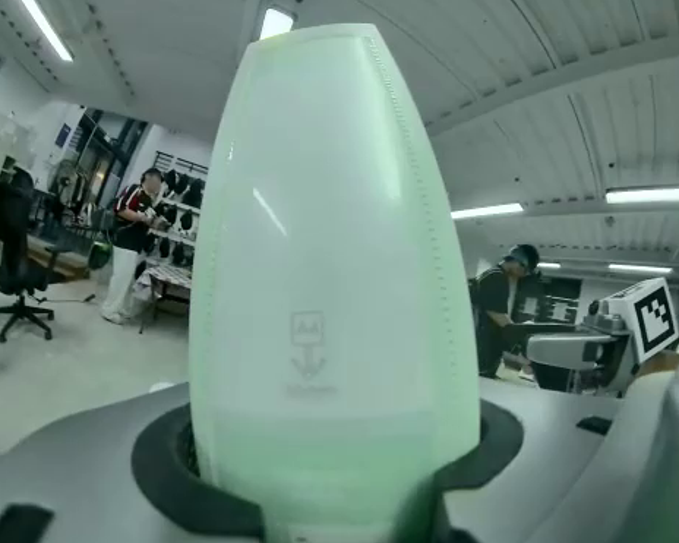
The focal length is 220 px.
Q1. The spot at (176, 180) and the spot at (211, 125): which is further from the camera?
A1. the spot at (211, 125)

Q2. If you stretched a string from the spot at (176, 180) straight to the spot at (419, 75), how long would it be?
A2. 9.4 ft

Q3. Find the depth of the spot at (479, 166).
A3. 7.8 ft

